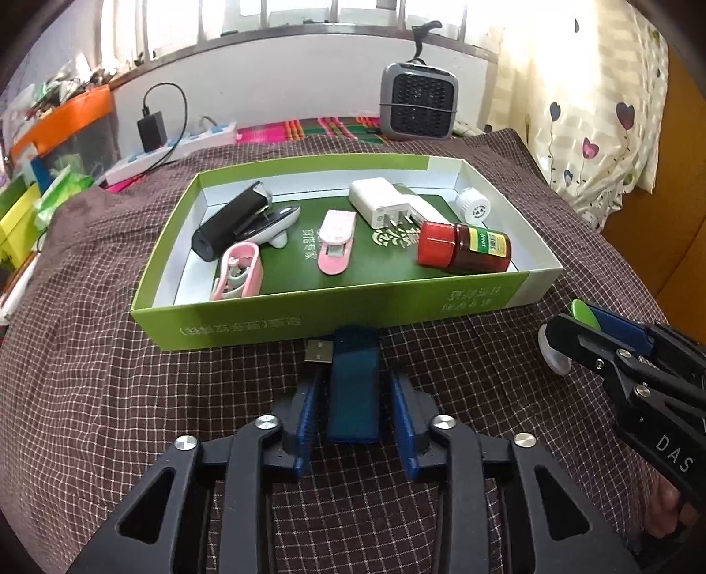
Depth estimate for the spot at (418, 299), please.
0.122 meters

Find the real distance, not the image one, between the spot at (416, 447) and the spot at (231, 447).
0.055 meters

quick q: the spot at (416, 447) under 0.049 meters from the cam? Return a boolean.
false

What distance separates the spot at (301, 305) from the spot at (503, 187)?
0.296 meters

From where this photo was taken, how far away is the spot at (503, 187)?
0.273 meters

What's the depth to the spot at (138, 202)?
0.213 meters

